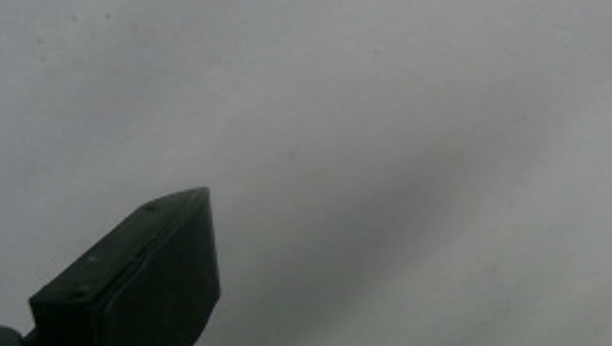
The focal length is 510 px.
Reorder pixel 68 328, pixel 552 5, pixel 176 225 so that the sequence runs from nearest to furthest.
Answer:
pixel 68 328
pixel 176 225
pixel 552 5

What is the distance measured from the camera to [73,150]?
0.134 m

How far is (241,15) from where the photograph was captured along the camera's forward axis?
5.10 inches

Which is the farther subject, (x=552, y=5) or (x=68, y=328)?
(x=552, y=5)

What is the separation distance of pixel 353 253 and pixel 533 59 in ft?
0.239

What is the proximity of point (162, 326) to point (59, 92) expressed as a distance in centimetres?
7.7

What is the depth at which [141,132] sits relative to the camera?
133 millimetres

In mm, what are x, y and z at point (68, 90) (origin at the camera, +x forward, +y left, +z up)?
(132, 57, 20)

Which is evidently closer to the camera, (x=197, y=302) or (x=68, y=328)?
(x=68, y=328)

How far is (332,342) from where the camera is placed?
14.3cm

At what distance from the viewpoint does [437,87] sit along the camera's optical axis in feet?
0.437

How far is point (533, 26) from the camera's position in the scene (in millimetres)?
131

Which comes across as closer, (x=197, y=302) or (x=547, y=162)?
(x=197, y=302)

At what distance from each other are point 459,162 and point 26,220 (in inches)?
4.43

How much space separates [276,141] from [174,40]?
0.035 metres

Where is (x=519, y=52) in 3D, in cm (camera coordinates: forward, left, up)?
(13.2, -5.8, 3.3)

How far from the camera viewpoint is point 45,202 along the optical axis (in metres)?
0.136

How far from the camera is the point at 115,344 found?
0.067 m

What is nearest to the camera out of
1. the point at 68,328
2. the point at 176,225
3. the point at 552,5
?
the point at 68,328

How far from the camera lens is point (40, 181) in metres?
0.135

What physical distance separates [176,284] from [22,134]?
7.4 cm

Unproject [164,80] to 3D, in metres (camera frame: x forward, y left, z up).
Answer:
(0.132, 0.034, 0.023)

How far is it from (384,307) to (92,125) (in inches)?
3.55
